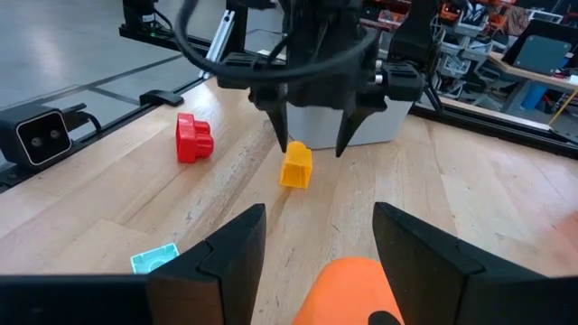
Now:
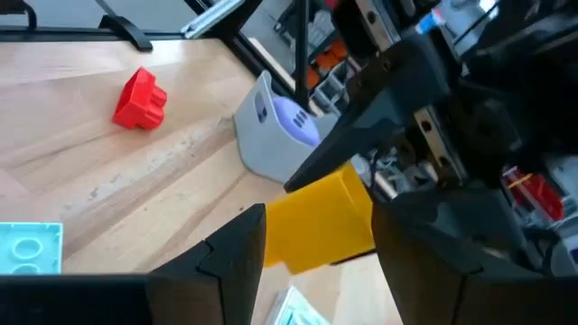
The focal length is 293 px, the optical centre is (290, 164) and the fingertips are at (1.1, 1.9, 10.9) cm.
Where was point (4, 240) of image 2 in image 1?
[142, 268]
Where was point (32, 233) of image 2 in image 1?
[158, 257]
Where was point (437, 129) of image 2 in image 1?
out of view
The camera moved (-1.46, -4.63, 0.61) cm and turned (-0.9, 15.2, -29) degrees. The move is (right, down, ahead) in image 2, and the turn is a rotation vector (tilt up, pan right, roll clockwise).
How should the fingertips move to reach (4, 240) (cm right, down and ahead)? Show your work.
Same point in image 1: (142, 268)
Lens distortion: small
Corrected for the turn = (142, 268) rotated by (0.9, -15.2, 29) degrees = (-12, 160)
Disparity in y = 160 − 240 = -80 px
Pixels from centre = 160 − 164 = -4 px
Depth = (focal length × move down − pixels from centre × move ahead) ÷ disparity = (293 × (-4.63) − (-4) × 0.61) ÷ (-80) = (-1356.59 − (-2.44)) ÷ (-80) = -1354.15 ÷ (-80) = 16.9 cm
Right of the camera = (x − centre x) × depth ÷ focal length = (4 − 290) × 16.9 ÷ 293 = -16.5 cm
Down from the camera = (y − centre y) × depth ÷ focal length = (240 − 164) × 16.9 ÷ 293 = 4.4 cm
From the fingertips = (right, down, depth) − fingertips = (-16.5, 4.4, 16.9) − (1.1, 1.9, 10.9) = (-17.6, 2.5, 6.0) cm
Between the fingers? no
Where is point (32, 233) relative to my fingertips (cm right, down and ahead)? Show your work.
Same point in image 1: (158, 257)
Lens distortion: small
Corrected for the turn = (158, 257) rotated by (0.9, -15.2, 29) degrees = (17, 158)
Disparity in y = 158 − 233 = -75 px
Pixels from centre = 158 − 164 = -6 px
Depth = (focal length × move down − pixels from centre × move ahead) ÷ disparity = (293 × (-4.63) − (-6) × 0.61) ÷ (-75) = (-1356.59 − (-3.66)) ÷ (-75) = -1352.93 ÷ (-75) = 18.0 cm
Right of the camera ≈ -16.0 cm
Down from the camera ≈ 4.3 cm
From the fingertips = (right, down, depth) − fingertips = (-16.0, 4.3, 18.0) − (1.1, 1.9, 10.9) = (-17.1, 2.4, 7.1) cm
Between the fingers? no
